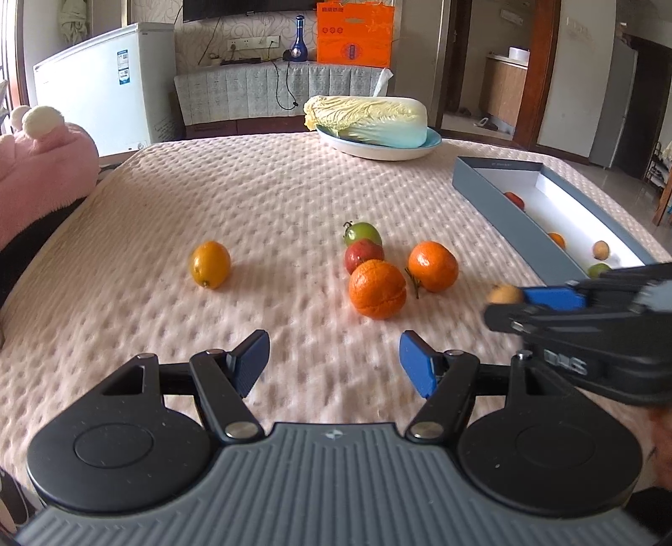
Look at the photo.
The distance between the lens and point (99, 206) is 32.3 cm.
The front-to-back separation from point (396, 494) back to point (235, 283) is 19.1 cm.
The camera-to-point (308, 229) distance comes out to 29.4 cm.
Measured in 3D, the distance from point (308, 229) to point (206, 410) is 23.8 cm.
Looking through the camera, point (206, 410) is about 6.6 cm away.
